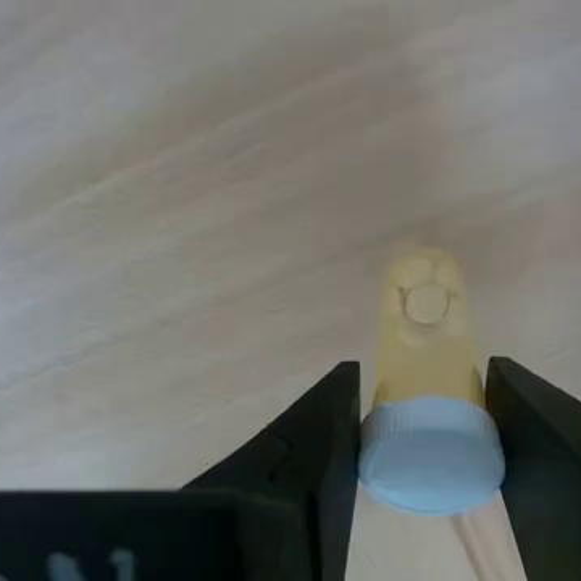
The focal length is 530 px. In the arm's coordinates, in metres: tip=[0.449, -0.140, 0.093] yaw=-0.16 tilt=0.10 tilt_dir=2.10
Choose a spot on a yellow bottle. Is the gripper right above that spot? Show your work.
Yellow bottle: pixel (420, 346)
Going straight down, the gripper lands at: (422, 379)
Gap right in the image ≈ 0.000 m
Gap up in the image ≈ 0.009 m
Image right, in the arm's axes = (cos(yaw), sin(yaw)) = (cos(-0.16), sin(-0.16)) = (0.987, -0.159)
Image up, in the arm's axes = (-sin(yaw), cos(yaw)) = (0.159, 0.987)
Move = gap right × image right + gap up × image up = 0.000 × (0.987, -0.159) + 0.009 × (0.159, 0.987) = (0.001, 0.009) m
New position = tip + move = (0.449, -0.140) + (0.001, 0.009) = (0.450, -0.131) m
Length of the move = √(0.001² + 0.009²) = 0.009 m
Lined up (within 0.02 m)? 0.009 < 0.02, so yes
